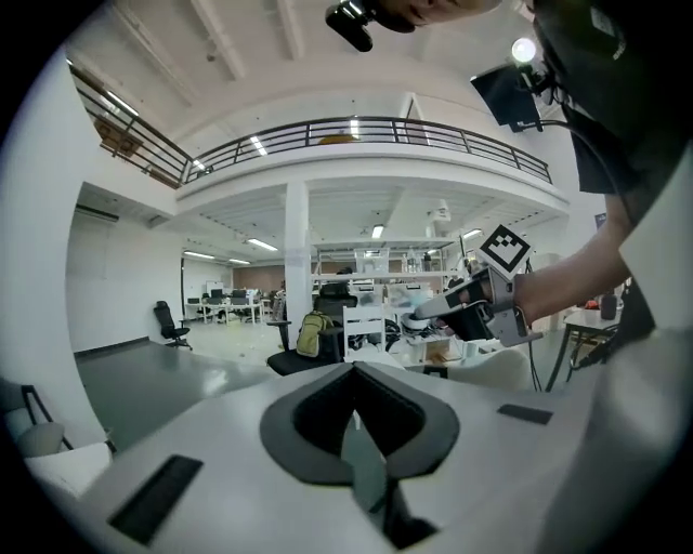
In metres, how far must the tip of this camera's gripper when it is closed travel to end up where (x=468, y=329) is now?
0.203

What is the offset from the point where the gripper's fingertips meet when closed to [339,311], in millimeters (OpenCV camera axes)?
(-65, 229, 1416)

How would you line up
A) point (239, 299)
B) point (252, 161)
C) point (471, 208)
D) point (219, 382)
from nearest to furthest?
point (219, 382) → point (252, 161) → point (471, 208) → point (239, 299)

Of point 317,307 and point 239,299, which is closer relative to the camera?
point 317,307

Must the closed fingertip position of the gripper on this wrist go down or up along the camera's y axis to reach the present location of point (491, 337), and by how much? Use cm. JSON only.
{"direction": "down", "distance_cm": 3.1}

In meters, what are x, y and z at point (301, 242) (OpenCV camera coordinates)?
(-0.482, -0.420, 1.741)

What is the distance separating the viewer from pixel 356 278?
5.839 ft

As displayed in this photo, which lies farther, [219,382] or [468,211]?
[468,211]

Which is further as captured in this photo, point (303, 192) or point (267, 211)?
point (267, 211)

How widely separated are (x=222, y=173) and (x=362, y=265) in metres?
2.329

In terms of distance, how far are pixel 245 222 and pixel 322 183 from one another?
2.266 meters

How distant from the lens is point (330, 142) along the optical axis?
1.822m

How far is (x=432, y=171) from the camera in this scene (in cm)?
162.5

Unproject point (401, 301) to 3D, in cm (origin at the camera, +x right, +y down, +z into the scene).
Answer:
(62.5, 22.8, 178.6)

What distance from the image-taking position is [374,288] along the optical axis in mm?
1840

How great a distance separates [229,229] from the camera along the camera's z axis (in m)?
3.274

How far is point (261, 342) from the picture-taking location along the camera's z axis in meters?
3.079

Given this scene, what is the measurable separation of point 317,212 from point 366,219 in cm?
97.5

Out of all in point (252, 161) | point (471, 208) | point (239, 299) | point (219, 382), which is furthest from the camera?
point (239, 299)

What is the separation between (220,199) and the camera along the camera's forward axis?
1867 mm

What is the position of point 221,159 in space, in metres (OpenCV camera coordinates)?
(-2.163, -2.127, 2.054)

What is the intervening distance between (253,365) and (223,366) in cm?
44.4

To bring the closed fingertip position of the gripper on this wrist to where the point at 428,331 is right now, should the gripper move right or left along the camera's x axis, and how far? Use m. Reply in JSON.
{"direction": "right", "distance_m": 0.975}

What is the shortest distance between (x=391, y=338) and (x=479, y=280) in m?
1.742

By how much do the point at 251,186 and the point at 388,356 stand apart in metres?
2.464

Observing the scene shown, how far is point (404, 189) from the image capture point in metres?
2.036

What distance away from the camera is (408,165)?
5.376 feet
